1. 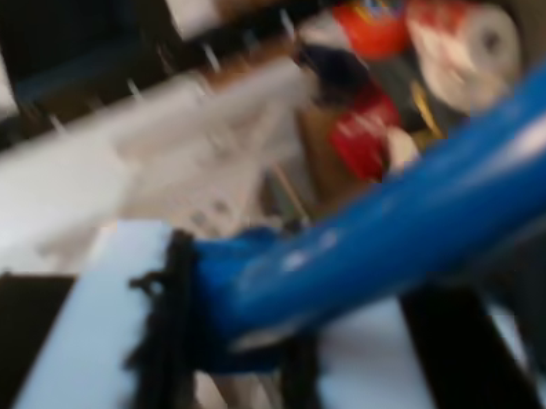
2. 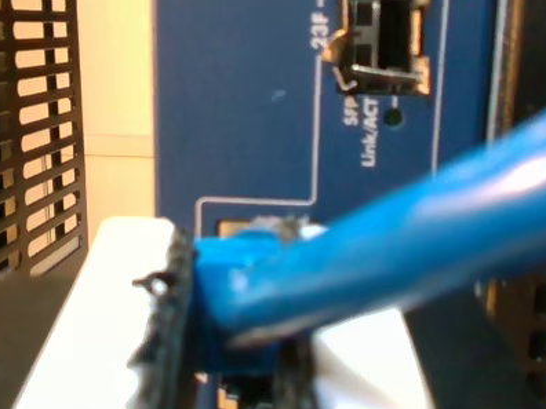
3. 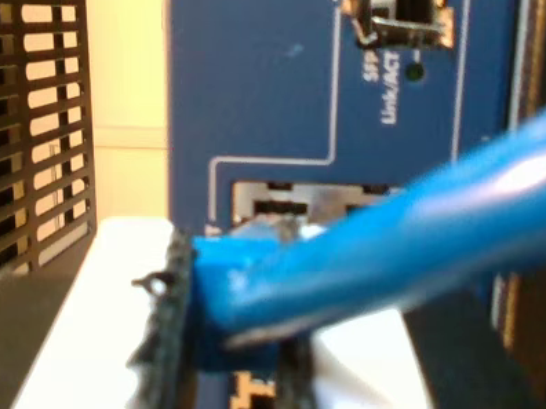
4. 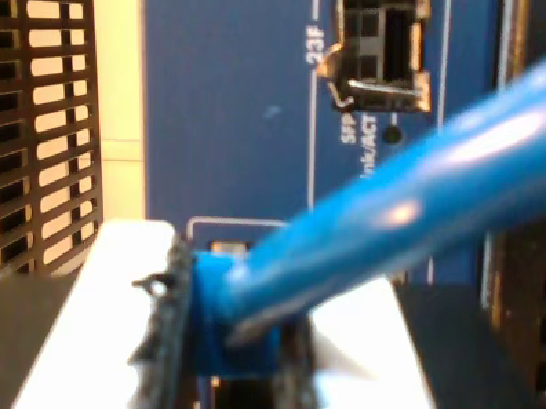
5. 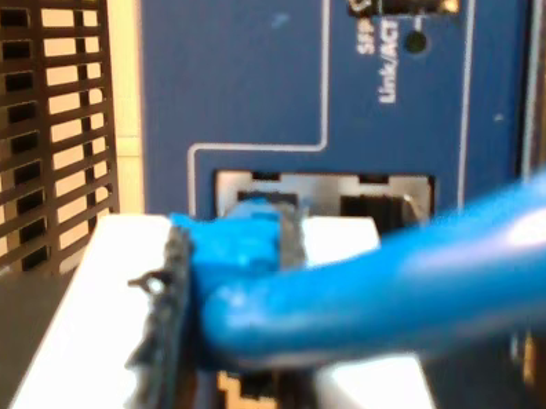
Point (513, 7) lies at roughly 9 cm from the camera.
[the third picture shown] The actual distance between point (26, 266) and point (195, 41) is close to 34 cm.
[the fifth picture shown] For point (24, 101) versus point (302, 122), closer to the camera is point (302, 122).
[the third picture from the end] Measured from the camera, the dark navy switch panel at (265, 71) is 11 cm away.
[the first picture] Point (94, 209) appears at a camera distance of 366 cm.
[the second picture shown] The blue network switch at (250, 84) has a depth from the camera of 11 cm.
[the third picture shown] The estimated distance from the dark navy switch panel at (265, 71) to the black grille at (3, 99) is 31 cm.
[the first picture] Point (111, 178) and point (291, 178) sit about 81 cm from each other.
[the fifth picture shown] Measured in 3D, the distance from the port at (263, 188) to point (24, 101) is 32 cm.
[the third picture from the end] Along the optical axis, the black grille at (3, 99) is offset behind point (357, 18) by 29 cm.
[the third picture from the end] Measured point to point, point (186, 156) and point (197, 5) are 2 cm apart.
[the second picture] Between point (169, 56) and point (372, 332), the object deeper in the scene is point (169, 56).
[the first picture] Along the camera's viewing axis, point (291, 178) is 383 cm out.
